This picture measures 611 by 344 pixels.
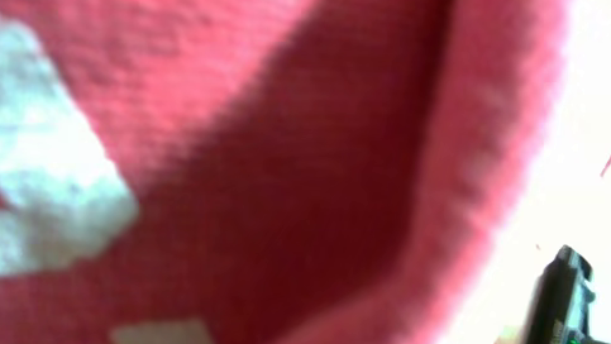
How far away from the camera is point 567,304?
1.202ft

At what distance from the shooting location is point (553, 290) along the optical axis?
378 mm

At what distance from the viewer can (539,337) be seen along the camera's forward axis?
350 mm

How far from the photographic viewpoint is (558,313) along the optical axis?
362mm
